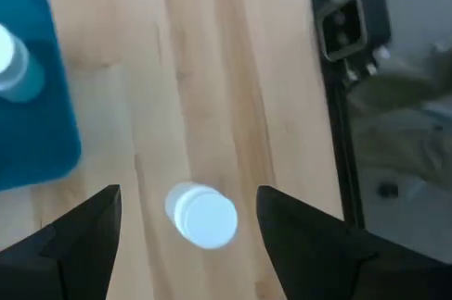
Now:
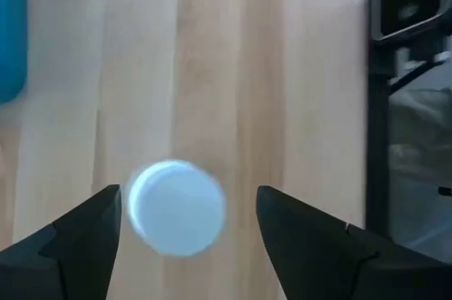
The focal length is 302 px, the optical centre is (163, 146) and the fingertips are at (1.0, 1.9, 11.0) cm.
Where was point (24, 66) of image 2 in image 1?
[78, 138]
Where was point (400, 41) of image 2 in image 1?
[342, 58]
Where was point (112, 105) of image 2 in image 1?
[144, 148]
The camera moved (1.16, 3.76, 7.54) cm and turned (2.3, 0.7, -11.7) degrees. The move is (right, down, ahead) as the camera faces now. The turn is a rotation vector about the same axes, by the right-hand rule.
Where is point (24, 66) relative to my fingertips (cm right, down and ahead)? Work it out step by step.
In image 1: (78, 138)
Lens distortion: small
Without the rotation = (78, 138) rotated by (-2.3, -0.7, 11.7) degrees = (76, 133)
Disparity in y = 133 - 66 = 67 px
Pixels from centre = 133 - 146 = -13 px
Depth = (focal length · move down - pixels from centre · move ahead) / disparity = (302 · 3.76 - (-13) · 7.54) / 67 = (1135.52 - (-98.02)) / 67 = 1233.54 / 67 = 18.4 cm
Right of the camera = (x - centre x) · depth / focal length = (24 - 163) · 18.4 / 302 = -8.5 cm
Down from the camera = (y - centre y) · depth / focal length = (66 - 146) · 18.4 / 302 = -4.9 cm
From the fingertips = (right, down, depth) - fingertips = (-8.5, -4.9, 18.4) - (1.0, 1.9, 11.0) = (-9.5, -6.8, 7.4) cm
Between the fingers? no
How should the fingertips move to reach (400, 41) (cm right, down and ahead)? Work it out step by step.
In image 1: (342, 58)
Lens distortion: small
Without the rotation = (342, 58) rotated by (-2.3, -0.7, 11.7) degrees = (348, 108)
Disparity in y = 108 - 41 = 67 px
Pixels from centre = 108 - 146 = -38 px
Depth = (focal length · move down - pixels from centre · move ahead) / disparity = (302 · 3.76 - (-38) · 7.54) / 67 = (1135.52 - (-286.52)) / 67 = 1422.04 / 67 = 21.2 cm
Right of the camera ≈ 16.9 cm
Down from the camera ≈ -7.6 cm
From the fingertips = (right, down, depth) - fingertips = (16.9, -7.6, 21.2) - (1.0, 1.9, 11.0) = (15.9, -9.5, 10.2) cm
Between the fingers? no
